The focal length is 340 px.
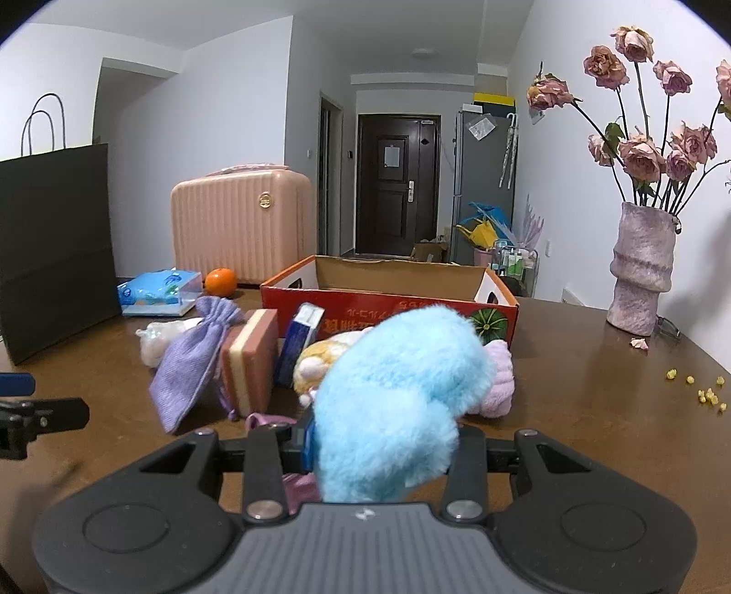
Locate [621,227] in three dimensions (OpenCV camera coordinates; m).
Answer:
(0.481, -0.194, 0.489)

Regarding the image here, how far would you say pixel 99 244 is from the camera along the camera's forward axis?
45.0 cm

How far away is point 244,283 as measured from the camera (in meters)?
0.675

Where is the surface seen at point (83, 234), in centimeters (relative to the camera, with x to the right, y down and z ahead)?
(-48.5, -16.4, 41.4)

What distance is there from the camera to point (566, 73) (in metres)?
1.133

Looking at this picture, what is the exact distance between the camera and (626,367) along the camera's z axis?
1.253 feet

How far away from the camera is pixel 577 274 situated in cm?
128.2

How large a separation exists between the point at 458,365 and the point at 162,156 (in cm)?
389.0

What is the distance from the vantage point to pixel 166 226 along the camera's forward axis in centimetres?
305.3

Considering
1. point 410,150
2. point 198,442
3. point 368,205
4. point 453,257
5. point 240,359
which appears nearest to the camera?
point 198,442

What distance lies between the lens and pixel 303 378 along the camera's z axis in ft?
0.922

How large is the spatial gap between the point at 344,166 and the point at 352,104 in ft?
3.431

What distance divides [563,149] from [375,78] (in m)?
3.536

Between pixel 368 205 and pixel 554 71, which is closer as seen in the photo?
pixel 554 71

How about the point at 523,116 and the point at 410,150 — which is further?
the point at 410,150

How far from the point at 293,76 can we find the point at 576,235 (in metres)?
2.668

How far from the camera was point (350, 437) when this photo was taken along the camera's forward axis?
0.091m

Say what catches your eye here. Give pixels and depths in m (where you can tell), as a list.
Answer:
- fluffy light-blue plush (402, 398): 0.093 m
- open red cardboard box (389, 311)
